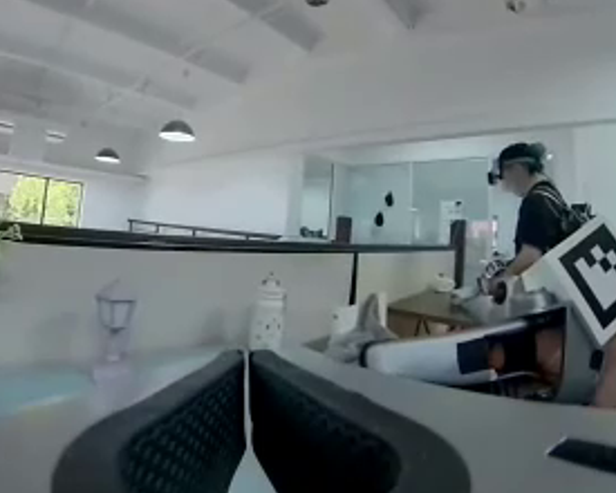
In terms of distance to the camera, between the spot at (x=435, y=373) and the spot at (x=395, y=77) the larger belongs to the spot at (x=395, y=77).
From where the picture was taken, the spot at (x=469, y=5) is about 3.06 m away.
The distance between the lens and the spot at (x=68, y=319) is 0.55 m.
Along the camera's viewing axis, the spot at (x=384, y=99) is 3.83 m out.
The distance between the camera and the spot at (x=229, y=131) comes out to 5.06 m.
